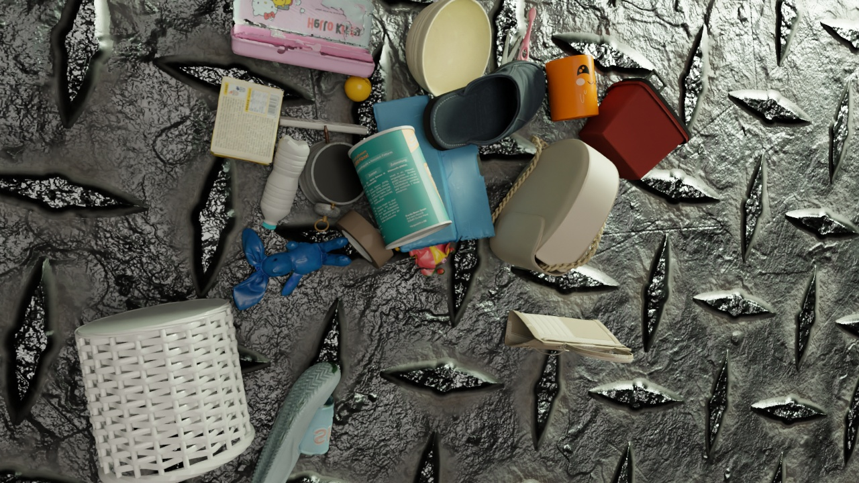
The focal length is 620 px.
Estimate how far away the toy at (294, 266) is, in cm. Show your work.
Endpoints: (247, 260), (351, 260)
Actual size ≈ 15.1 cm
Apparent size = 351 − 247 = 104 px
Depth = focal length × actual size / apparent size = 620 × 15.1 / 104 = 90.0 cm
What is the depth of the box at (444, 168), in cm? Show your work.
Endpoints: (417, 96), (446, 243)
Actual size ≈ 23.0 cm
Apparent size = √((446 − 417)² + (243 − 96)²) = 150 px
Depth = focal length × actual size / apparent size = 620 × 23.0 / 150 = 95.1 cm
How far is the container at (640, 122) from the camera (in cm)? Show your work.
Endpoints: (607, 89), (665, 156)
Actual size ≈ 15.3 cm
Apparent size = √((665 − 607)² + (156 − 89)²) = 89 px
Depth = focal length × actual size / apparent size = 620 × 15.3 / 89 = 106.6 cm
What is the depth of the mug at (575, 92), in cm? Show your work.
Endpoints: (568, 56), (575, 119)
Actual size ≈ 10.7 cm
Apparent size = √((575 − 568)² + (119 − 56)²) = 63 px
Depth = focal length × actual size / apparent size = 620 × 10.7 / 63 = 105.3 cm
